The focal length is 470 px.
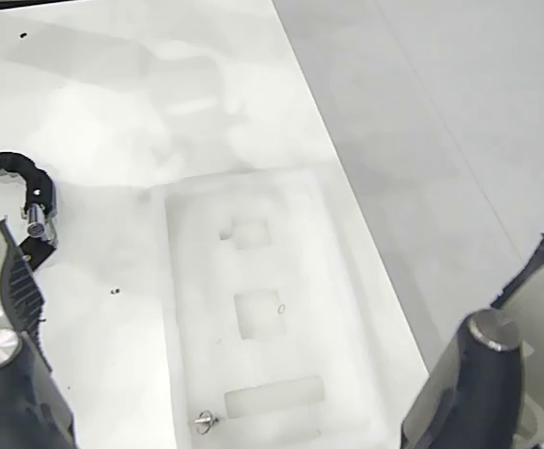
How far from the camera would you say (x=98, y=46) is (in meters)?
0.64

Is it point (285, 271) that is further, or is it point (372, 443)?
point (285, 271)

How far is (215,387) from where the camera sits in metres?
0.46

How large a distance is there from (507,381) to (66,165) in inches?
22.68

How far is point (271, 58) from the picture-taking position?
653 mm

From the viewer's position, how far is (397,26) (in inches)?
61.47

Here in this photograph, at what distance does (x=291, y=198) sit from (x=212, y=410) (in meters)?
0.25

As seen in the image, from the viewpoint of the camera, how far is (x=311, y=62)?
4.760ft

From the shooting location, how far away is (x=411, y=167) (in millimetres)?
1336

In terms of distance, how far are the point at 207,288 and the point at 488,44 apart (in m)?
1.53

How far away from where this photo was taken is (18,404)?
2.97 inches

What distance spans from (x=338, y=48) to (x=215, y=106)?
1015 millimetres

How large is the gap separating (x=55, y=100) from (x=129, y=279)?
0.898ft

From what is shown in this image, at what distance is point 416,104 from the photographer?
4.698ft

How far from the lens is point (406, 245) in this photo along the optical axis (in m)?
1.23

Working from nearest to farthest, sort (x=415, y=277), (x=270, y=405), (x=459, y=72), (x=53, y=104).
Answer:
(x=270, y=405)
(x=53, y=104)
(x=415, y=277)
(x=459, y=72)

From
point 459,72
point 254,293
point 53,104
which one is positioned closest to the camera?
point 254,293

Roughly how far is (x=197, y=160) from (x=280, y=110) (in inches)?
5.26

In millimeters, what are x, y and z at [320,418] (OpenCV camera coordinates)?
(45, 188, 456)

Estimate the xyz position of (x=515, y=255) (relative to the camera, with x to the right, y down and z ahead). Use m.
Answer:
(0.667, 0.087, 1.268)

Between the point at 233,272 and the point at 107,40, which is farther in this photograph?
the point at 107,40

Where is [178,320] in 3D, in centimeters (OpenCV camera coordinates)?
(-9.8, 9.8, 47.5)

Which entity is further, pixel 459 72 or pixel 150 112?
pixel 459 72
